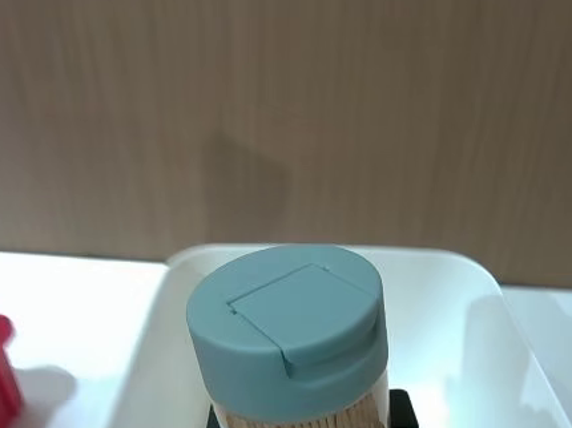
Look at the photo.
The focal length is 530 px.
The actual distance between point (192,192) and point (554,269) is close to 33.7 cm.
Along the camera's viewing axis, point (371,126) is 42.0 cm out.
The picture puts point (192,192) at a depth of 47.0 cm.
Along the camera's viewing axis, point (165,375) is 28.0 cm out.
From the viewpoint of this photo, point (1,145) is 46.6 cm away.
